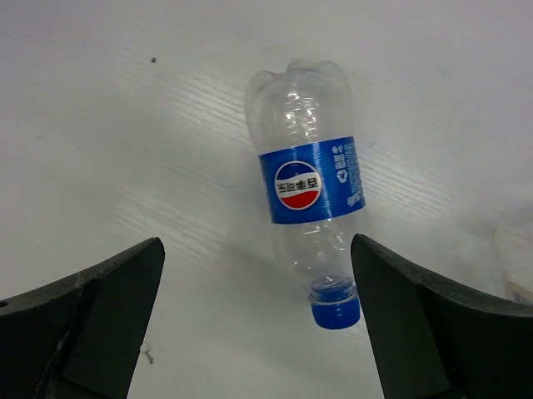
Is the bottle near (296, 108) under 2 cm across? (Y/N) N
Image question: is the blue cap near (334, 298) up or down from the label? Down
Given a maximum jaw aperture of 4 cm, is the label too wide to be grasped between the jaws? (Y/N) Y
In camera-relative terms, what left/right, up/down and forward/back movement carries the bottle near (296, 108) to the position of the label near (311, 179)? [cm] 0.8 cm right, then 3.8 cm down, then 0.2 cm back
